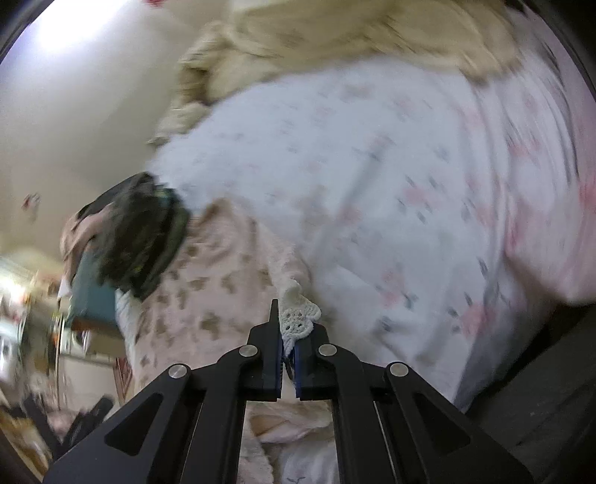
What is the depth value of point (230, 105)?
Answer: 0.654 metres.
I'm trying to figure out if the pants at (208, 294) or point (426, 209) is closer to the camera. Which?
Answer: Point (426, 209).
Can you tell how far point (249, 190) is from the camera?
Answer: 0.375 metres.
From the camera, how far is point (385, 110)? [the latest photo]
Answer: 0.243 metres.
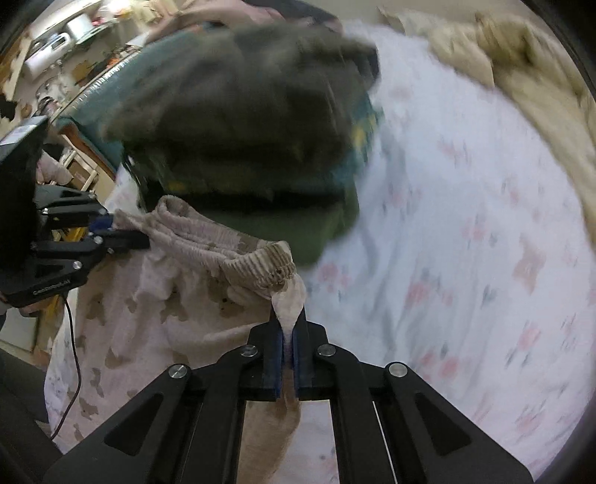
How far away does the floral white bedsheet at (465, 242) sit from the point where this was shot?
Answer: 0.180 metres.
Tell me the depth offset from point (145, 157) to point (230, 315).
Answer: -0.037 metres.
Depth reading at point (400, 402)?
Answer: 0.048 metres.
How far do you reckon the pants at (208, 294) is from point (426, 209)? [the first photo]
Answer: 0.320 metres.
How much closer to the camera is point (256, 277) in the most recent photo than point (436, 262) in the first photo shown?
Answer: 0.041 metres.
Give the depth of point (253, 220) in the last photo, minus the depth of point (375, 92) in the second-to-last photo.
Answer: -0.043 metres.
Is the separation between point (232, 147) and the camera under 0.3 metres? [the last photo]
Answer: Yes.
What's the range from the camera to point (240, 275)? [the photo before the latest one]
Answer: 0.315 metres.
